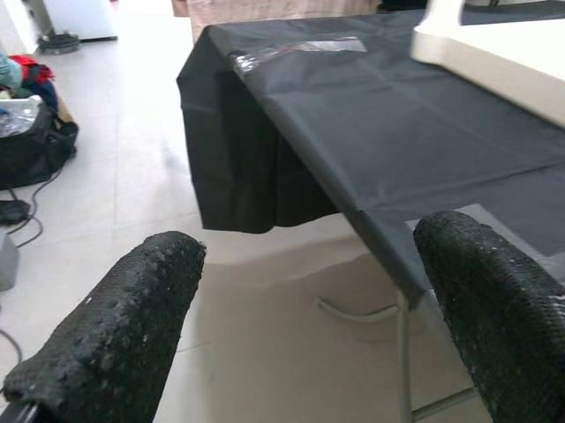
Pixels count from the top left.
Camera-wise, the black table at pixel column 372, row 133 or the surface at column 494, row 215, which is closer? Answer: The surface at column 494, row 215.
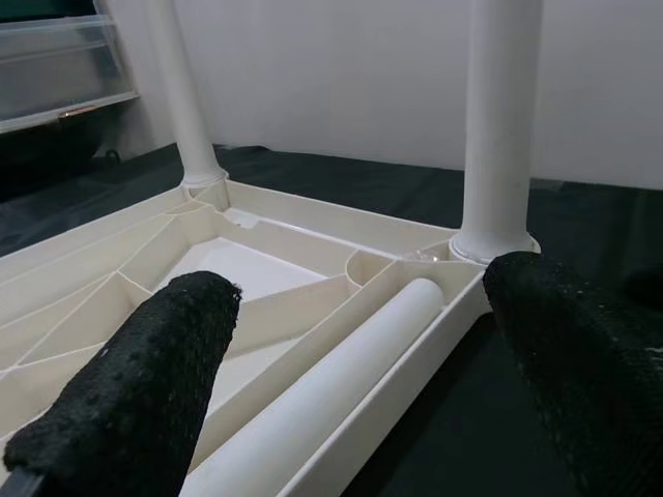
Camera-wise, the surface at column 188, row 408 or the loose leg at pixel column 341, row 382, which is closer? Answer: The surface at column 188, row 408.
